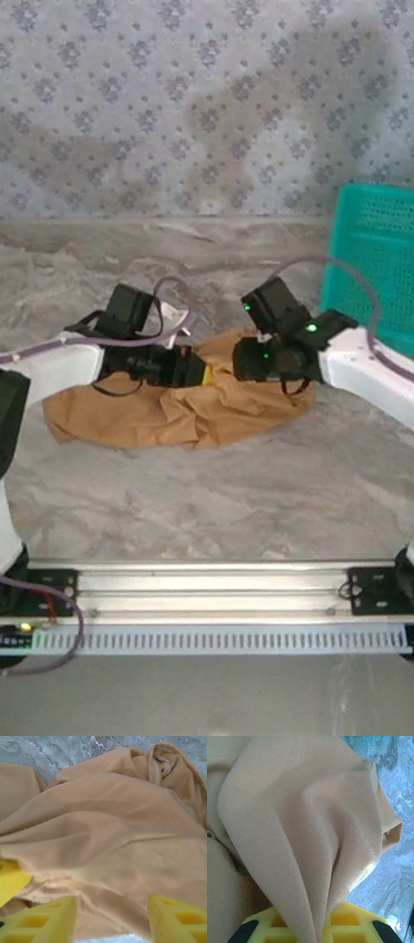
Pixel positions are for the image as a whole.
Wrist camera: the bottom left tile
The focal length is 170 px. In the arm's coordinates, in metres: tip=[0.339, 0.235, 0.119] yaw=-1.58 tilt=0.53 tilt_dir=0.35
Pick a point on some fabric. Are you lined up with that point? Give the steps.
Fabric: pixel (122, 835)
Spot straight below the gripper: (123, 885)
Error right in the image: about 0.004 m
Error up in the image: about 0.040 m
Image right, in the arm's axes = (cos(yaw), sin(yaw)) = (cos(-1.58), sin(-1.58)) = (-0.009, -1.000)
Image up, in the arm's axes = (-sin(yaw), cos(yaw)) = (1.000, -0.009)
Move = error right * image right + error up * image up = 0.004 * (-0.009, -1.000) + 0.040 * (1.000, -0.009) = (0.040, -0.004) m
Target = tip + move = (0.339, 0.235) + (0.040, -0.004) = (0.379, 0.231) m
Length of the move = sqrt(0.040^2 + (-0.004)^2) = 0.040 m
Lined up (within 0.02 m)? 0.040 >= 0.02, so no
